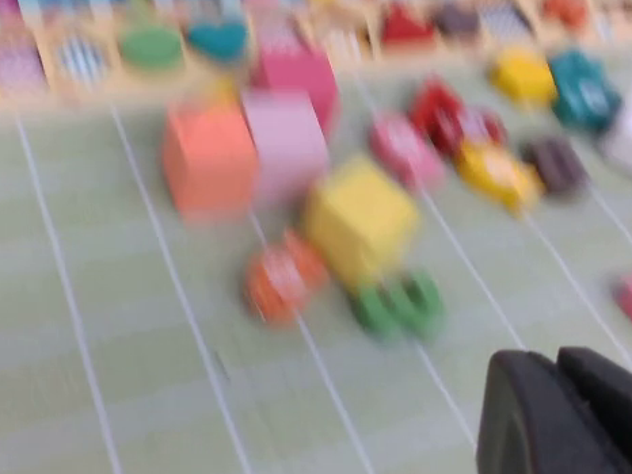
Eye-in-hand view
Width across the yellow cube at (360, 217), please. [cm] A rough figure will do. Something like 5 cm.
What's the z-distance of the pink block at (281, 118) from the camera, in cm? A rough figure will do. Somewhere near 38 cm.
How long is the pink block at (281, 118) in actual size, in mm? I'd say 51 mm.
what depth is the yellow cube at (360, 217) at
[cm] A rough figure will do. The yellow cube at (360, 217) sits about 36 cm away.
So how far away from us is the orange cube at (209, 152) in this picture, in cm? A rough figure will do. It's roughly 36 cm from the lens.
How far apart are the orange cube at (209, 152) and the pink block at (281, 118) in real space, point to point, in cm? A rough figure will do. Looks like 4 cm.
